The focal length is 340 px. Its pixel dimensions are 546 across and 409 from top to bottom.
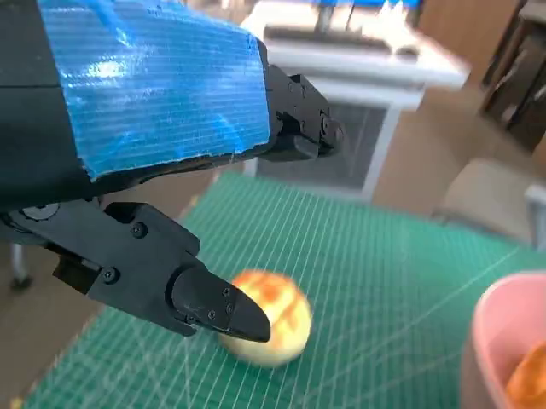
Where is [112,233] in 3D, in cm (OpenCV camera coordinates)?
(-3.7, 0.6, 7.6)

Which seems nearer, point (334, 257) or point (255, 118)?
point (255, 118)

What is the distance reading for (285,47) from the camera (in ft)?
3.395

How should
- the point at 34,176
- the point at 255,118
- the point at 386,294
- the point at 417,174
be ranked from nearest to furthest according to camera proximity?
the point at 34,176
the point at 255,118
the point at 386,294
the point at 417,174

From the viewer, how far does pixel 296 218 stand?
0.429 metres

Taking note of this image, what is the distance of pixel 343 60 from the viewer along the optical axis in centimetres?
101.1

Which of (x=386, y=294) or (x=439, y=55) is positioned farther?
(x=439, y=55)

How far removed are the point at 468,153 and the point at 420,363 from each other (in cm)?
259.8

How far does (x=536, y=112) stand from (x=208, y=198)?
295.8 cm

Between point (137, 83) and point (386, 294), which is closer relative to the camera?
point (137, 83)

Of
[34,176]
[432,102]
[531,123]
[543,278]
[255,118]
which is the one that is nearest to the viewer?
[34,176]

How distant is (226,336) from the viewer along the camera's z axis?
26.2 cm

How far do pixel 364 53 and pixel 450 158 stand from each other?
1.606 m

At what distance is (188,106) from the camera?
69mm

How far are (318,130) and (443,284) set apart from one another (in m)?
0.315

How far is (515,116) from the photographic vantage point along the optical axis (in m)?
2.668

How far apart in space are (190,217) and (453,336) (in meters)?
0.305

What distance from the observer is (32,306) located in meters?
1.092

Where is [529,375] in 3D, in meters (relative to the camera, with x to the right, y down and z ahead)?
(0.181, 0.119, 0.234)

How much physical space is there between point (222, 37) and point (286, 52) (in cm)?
101.4

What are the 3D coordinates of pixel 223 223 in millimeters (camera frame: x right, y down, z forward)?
(-59, 21, 404)

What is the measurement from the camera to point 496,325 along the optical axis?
10.11 inches

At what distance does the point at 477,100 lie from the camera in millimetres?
3526
